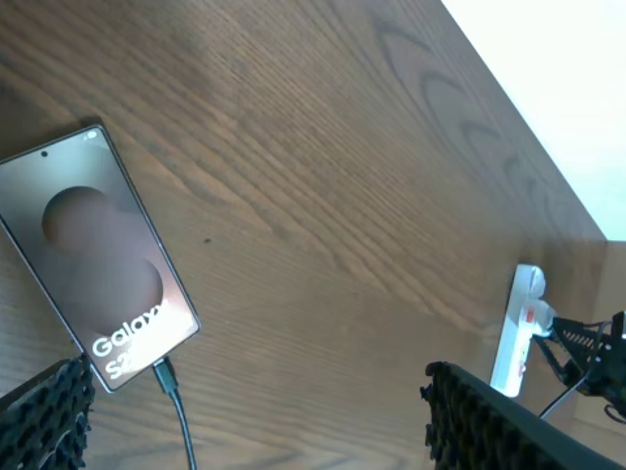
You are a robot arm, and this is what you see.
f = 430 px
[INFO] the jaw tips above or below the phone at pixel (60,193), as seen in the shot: below
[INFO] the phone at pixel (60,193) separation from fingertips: 21.2 cm
